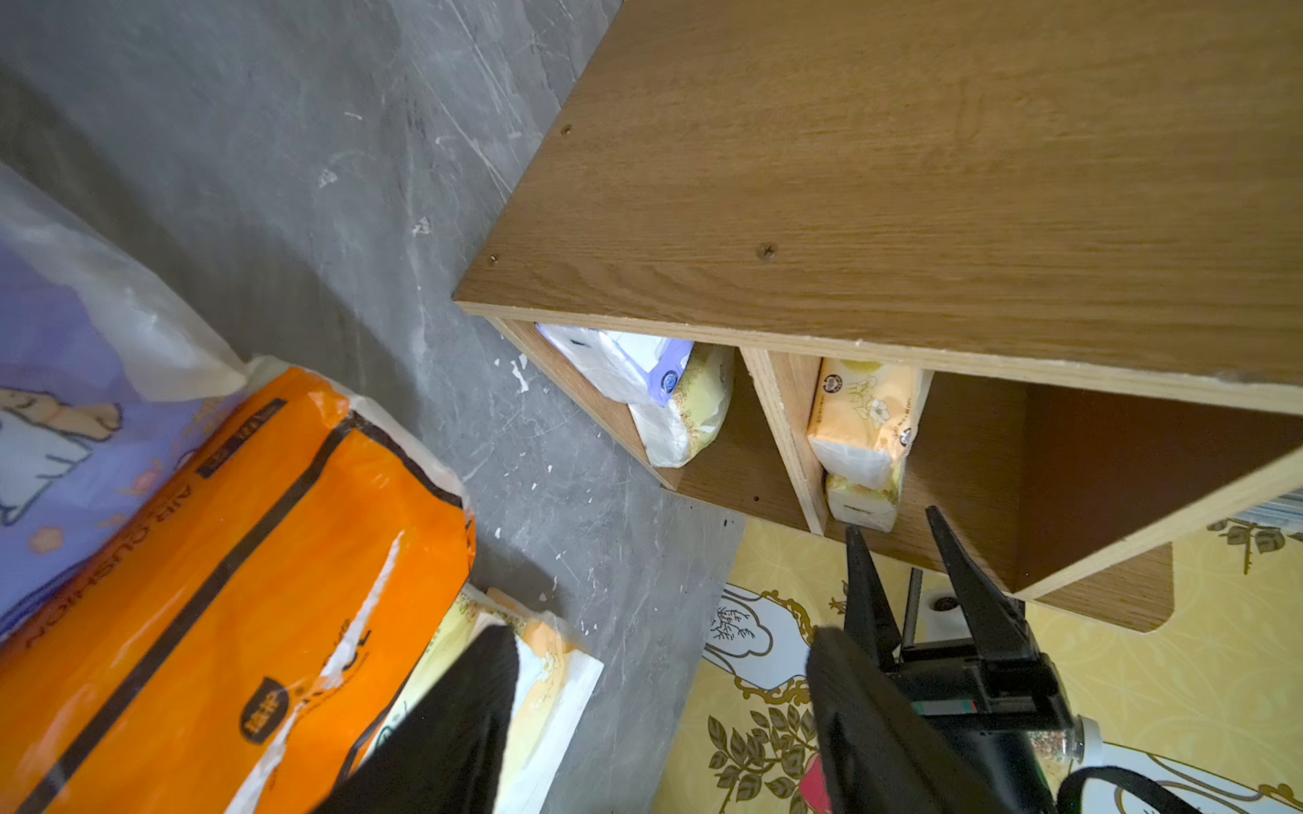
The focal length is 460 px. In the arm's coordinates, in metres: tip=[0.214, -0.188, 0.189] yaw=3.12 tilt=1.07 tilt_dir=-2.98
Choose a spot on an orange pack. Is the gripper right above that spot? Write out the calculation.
Orange pack: pixel (205, 673)
Spot straight below the gripper: (365, 512)
Gap right in the picture ≈ -0.044 m
Gap up in the picture ≈ -0.020 m
Picture right, in the arm's axes = (cos(yaw), sin(yaw)) = (cos(3.12), sin(3.12)) = (-1.000, 0.022)
Picture up, in the arm's axes = (-sin(yaw), cos(yaw)) = (-0.022, -1.000)
Move = gap right × picture right + gap up × picture up = -0.044 × (-1.000, 0.022) + (-0.020) × (-0.022, -1.000) = (0.044, 0.019) m
New position = tip + move = (0.214, -0.188) + (0.044, 0.019) = (0.258, -0.169) m
Distance to move = √(0.044² + 0.019²) = 0.048 m
Lined up (within 0.02 m)? 0.048 ≥ 0.02, so no
